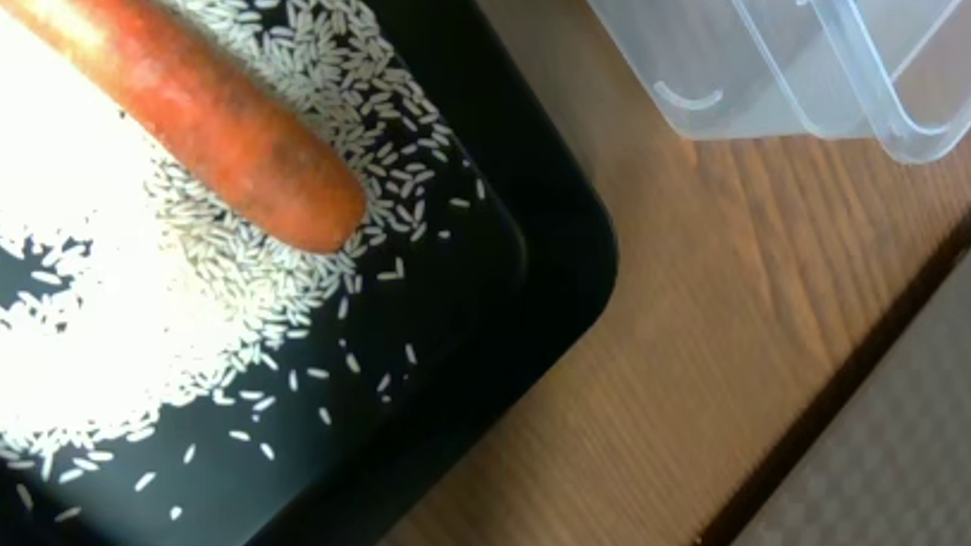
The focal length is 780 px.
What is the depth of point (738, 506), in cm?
34.0
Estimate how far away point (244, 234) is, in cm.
22.0
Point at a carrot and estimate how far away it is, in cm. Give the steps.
Location: (239, 139)
Opposite edges: (128, 111), (195, 34)
Size in pixels = √((195 − 128)² + (111 − 34)²) = 102 px
Actual size ≈ 2.5 cm
Distance = focal length × actual size / size in pixels = 780 × 2.5 / 102 = 19.1 cm
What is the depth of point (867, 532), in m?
0.376
